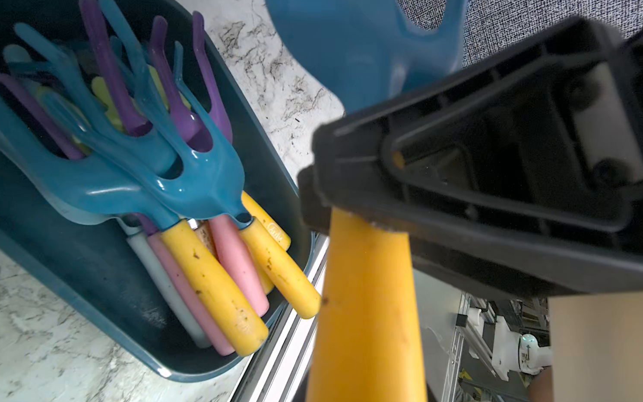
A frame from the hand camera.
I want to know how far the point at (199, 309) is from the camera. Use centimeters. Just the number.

21.4

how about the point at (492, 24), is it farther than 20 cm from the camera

Yes.

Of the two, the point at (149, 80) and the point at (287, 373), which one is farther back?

point at (287, 373)

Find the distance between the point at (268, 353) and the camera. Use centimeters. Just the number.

32.3

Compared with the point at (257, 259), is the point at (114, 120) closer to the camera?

Yes.

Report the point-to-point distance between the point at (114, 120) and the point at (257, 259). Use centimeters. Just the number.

12.1

